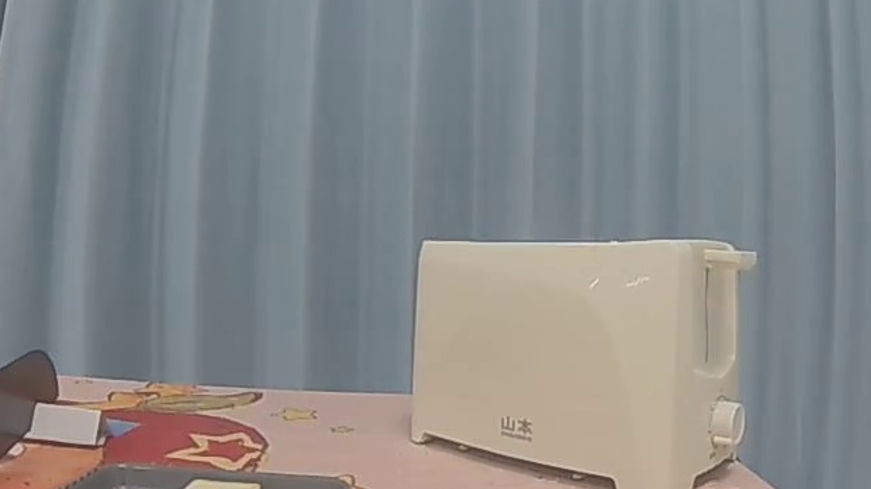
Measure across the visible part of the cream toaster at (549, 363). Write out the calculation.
Real span ≈ 23.7 cm
Endpoints: (414, 356), (737, 373)
Apparent span = √((737 − 414)² + (373 − 356)²) = 323 px
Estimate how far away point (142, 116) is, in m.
1.240
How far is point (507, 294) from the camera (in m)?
0.483
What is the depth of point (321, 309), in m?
1.207
